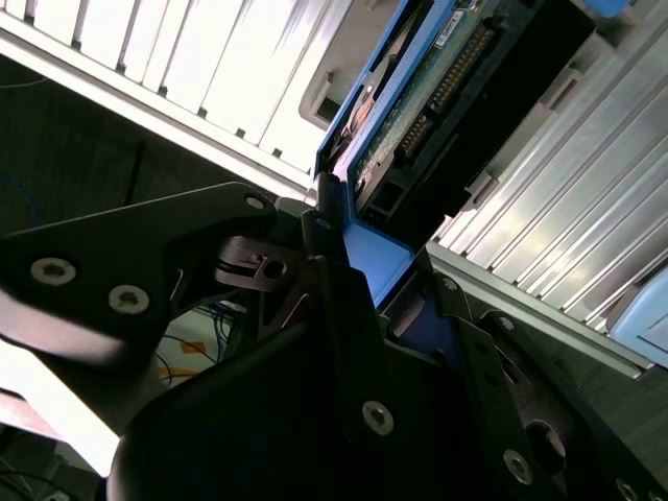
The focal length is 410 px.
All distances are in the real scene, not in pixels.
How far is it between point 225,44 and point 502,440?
381 millimetres

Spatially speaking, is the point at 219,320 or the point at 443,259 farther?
the point at 219,320

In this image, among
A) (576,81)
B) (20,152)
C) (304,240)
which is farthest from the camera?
(20,152)

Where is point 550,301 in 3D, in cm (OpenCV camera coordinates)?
(26.8, 6.5, 50.5)

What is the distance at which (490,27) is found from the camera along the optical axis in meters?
0.11

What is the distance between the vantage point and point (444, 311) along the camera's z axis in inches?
4.31

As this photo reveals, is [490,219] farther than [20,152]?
No

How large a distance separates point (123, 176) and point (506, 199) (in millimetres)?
1211

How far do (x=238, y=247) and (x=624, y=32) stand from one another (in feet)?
1.22

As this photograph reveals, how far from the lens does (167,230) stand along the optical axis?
8.7cm

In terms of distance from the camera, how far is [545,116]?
1.264 feet

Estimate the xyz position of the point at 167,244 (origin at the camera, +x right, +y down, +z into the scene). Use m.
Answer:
(-0.033, -0.001, 0.083)

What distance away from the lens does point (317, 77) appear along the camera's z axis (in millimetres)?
370

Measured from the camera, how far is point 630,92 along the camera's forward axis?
380 millimetres

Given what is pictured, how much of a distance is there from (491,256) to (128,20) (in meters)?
0.43

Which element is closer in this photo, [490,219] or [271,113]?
[271,113]

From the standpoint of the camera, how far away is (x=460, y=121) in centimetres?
11.7

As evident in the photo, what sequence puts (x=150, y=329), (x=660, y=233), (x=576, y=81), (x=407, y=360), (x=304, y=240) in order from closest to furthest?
(x=150, y=329) < (x=407, y=360) < (x=304, y=240) < (x=576, y=81) < (x=660, y=233)

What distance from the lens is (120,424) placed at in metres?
0.06

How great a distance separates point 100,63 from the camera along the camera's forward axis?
372 millimetres

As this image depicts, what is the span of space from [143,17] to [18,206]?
1.33 meters

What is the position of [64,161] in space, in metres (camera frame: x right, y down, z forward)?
(-0.832, -0.270, 1.265)

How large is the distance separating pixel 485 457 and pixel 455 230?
40.6cm
